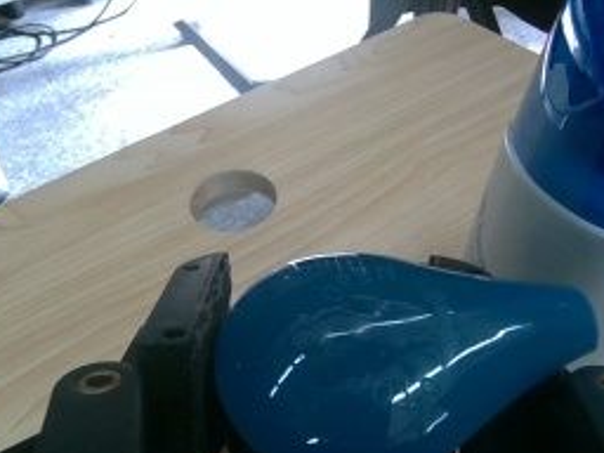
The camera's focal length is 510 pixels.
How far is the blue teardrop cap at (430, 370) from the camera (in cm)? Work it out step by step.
Physical size ≈ 5.0 cm
Endpoints: (215, 370), (555, 370)
Size in the image = 555 - 215 = 340 px
Depth = focal length * physical size / size in the image = 510 * 5.0 / 340 = 7.5 cm
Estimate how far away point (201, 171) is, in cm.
31.3
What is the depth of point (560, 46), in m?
0.078
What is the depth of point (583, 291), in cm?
7.4
